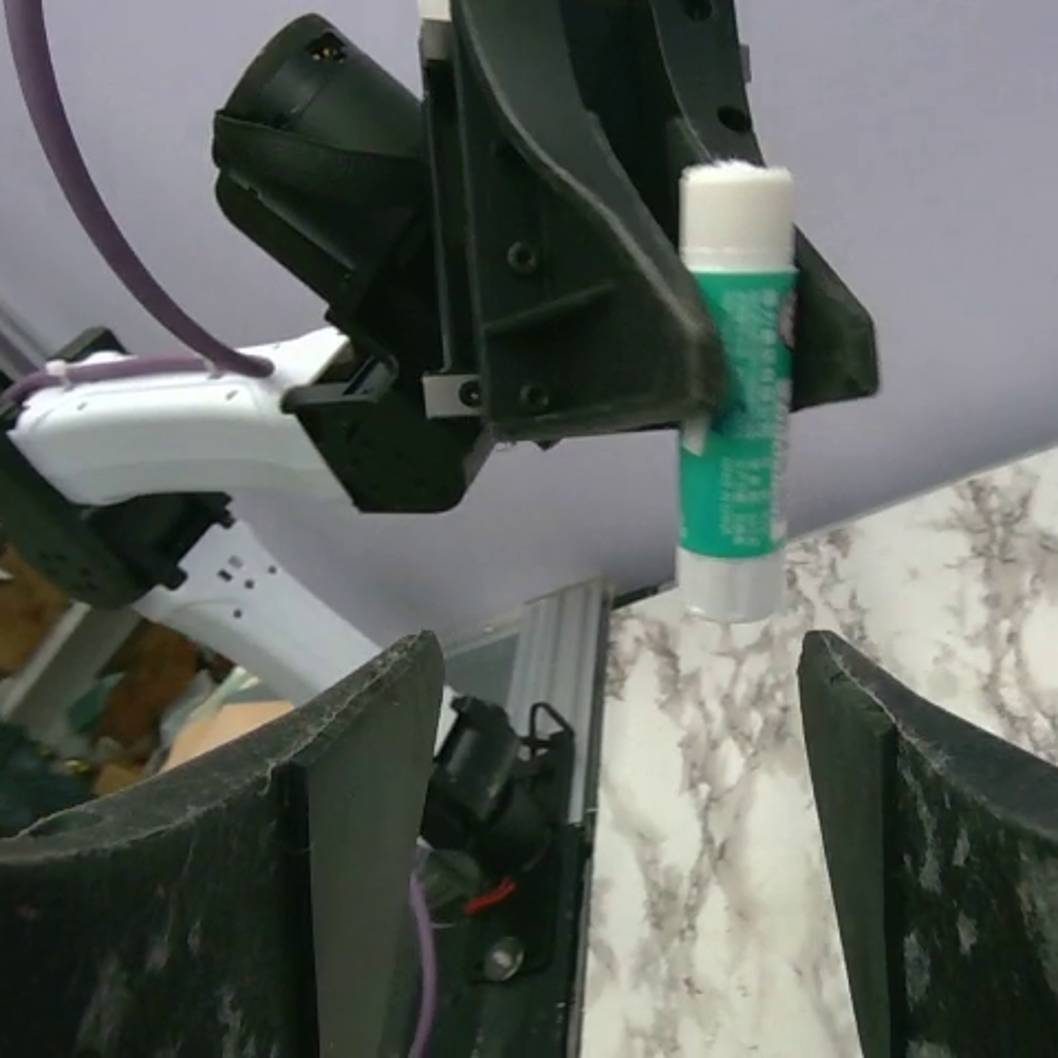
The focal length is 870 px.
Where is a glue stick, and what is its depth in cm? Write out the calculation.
Position in the image: (737, 203)
Edge pixels: (734, 622), (737, 164)
Apparent size = sqrt((737 - 734)**2 + (622 - 164)**2) = 458 px
Real size ~ 7.4 cm
Depth = focal length * real size / apparent size = 870 * 7.4 / 458 = 14.1 cm
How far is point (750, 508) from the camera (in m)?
0.144
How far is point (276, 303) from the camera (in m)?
0.683
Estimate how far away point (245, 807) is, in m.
0.079
